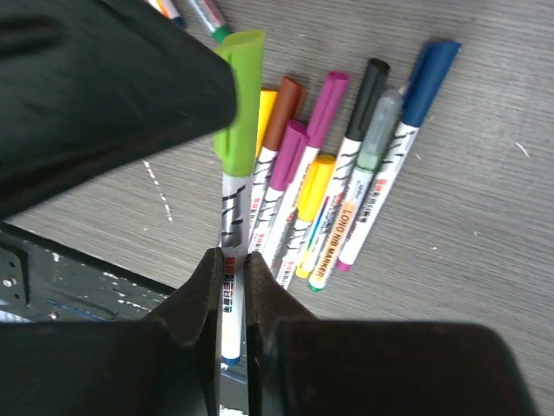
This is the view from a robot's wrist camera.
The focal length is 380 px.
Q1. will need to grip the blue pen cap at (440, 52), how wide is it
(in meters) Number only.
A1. 0.015

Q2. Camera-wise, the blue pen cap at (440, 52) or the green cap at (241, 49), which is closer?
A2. green cap

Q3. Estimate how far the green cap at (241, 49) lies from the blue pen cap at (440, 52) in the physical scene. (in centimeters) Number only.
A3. 12.5

